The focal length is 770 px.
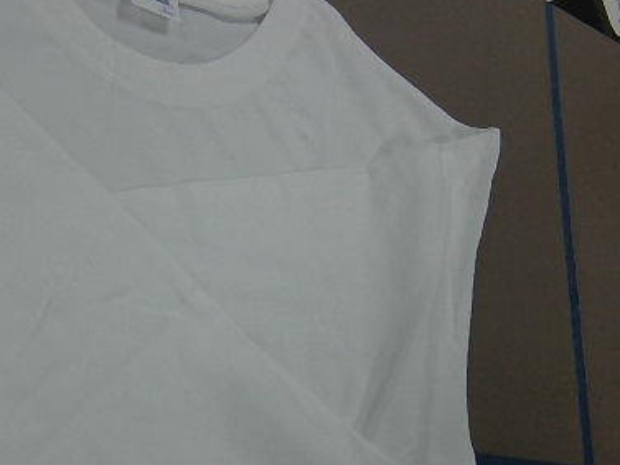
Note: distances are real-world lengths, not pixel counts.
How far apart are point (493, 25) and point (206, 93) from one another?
0.304m

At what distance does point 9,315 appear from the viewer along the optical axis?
0.330 meters

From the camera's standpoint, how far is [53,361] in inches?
13.26

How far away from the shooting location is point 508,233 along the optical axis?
0.578 metres

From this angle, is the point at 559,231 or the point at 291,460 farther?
the point at 559,231

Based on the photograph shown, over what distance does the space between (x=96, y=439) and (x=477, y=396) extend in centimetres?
26.6

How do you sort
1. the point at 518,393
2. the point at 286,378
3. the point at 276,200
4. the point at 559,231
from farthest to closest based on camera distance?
the point at 559,231 > the point at 518,393 > the point at 276,200 > the point at 286,378

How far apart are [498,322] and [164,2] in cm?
30.4

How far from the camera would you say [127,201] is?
38.7 cm

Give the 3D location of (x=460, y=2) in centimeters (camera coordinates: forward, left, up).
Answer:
(63.0, -11.6, 17.9)

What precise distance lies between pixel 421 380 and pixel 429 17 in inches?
11.04

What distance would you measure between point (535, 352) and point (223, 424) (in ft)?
0.875

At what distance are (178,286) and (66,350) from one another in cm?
7.1

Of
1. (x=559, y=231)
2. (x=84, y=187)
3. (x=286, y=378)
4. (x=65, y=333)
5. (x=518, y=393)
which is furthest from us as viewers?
(x=559, y=231)

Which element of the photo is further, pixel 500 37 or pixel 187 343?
pixel 500 37

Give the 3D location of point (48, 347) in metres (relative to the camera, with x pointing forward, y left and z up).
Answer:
(0.337, 0.119, -0.052)

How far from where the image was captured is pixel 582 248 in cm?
63.3

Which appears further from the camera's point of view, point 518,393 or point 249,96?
point 518,393

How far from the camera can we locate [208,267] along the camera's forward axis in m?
0.406

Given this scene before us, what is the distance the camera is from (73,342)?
13.60 inches

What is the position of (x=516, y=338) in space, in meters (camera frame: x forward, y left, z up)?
(0.549, -0.143, -0.075)

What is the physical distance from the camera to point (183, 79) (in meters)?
0.435

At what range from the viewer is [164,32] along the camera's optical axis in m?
0.437
